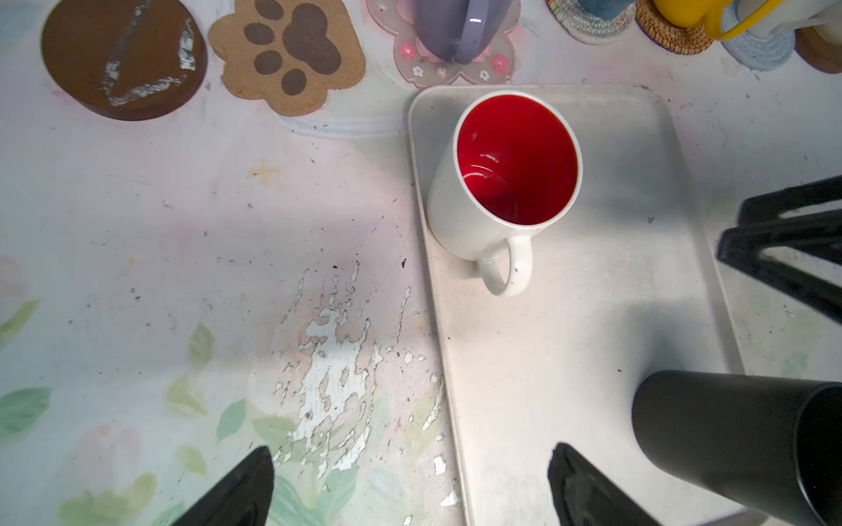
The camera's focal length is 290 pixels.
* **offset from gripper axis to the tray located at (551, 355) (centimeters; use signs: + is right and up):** 12, -7
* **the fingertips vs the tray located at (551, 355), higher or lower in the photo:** lower
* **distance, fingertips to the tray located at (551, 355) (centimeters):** 19
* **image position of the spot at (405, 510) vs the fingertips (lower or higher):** lower
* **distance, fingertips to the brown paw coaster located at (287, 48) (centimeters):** 30
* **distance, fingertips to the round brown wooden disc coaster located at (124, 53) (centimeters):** 33
